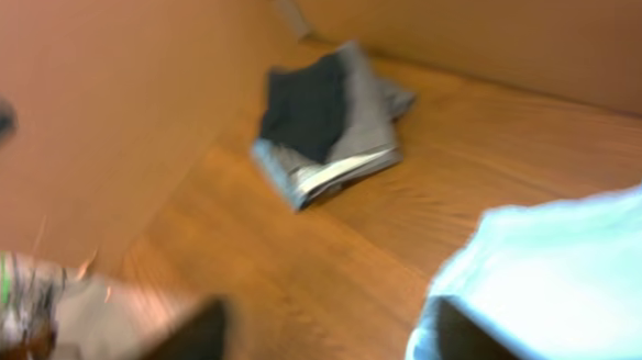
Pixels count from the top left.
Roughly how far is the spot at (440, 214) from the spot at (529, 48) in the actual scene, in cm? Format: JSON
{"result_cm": 28.9}
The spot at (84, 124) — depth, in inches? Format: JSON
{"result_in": 28.9}
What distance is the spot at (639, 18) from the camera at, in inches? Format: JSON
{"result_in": 15.5}
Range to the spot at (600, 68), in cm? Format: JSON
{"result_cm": 48.6}
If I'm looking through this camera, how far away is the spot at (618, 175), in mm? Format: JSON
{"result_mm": 493}
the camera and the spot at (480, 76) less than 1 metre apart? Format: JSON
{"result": true}
